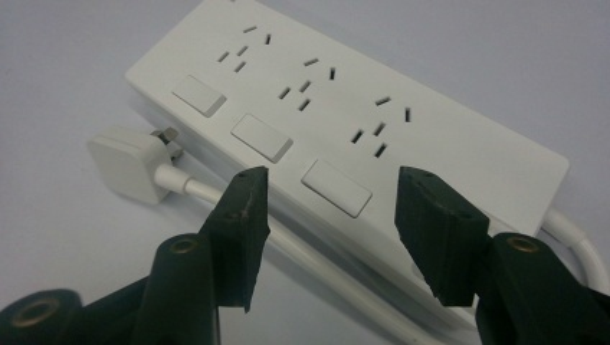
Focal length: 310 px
How far is pixel column 333, row 275 located from pixel column 321, row 42? I need it in inches. Answer: Roughly 4.8 inches in a straight line.
Tell me the distance from the camera to pixel column 321, row 42. I need it in inches. Answer: Pixel column 321, row 42 sits about 6.7 inches away.
I'm wondering how far pixel column 65, row 71 is from pixel column 461, row 29. I need it in inches. Answer: It's about 10.5 inches.
Range to pixel column 43, row 245? I need it in inches. Answer: It's 6.7 inches away.
How far off is pixel column 43, row 245 from pixel column 222, row 68? I need it in inches. Answer: About 5.4 inches.
Does the camera see pixel column 222, row 68 at a greater distance than pixel column 65, row 71? Answer: No.
i need the depth for pixel column 461, row 29
I need it in inches. Answer: That's 7.7 inches.
